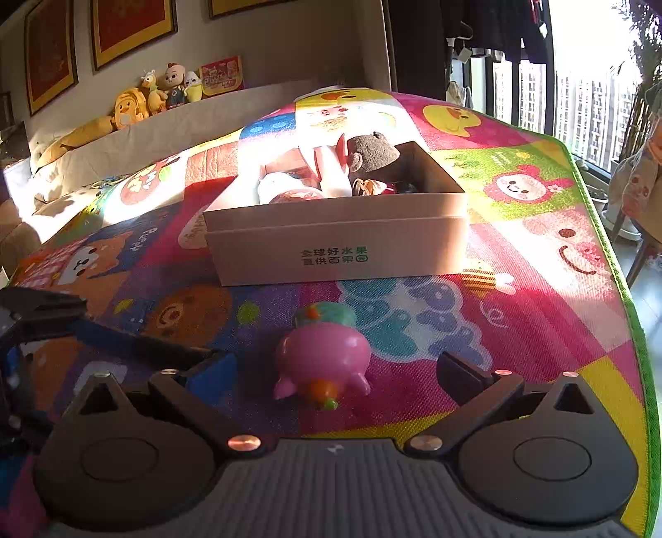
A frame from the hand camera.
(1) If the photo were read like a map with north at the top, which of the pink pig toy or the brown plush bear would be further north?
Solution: the brown plush bear
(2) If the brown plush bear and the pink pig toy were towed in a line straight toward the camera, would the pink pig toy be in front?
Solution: yes
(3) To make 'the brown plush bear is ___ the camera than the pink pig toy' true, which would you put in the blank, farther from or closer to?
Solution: farther from
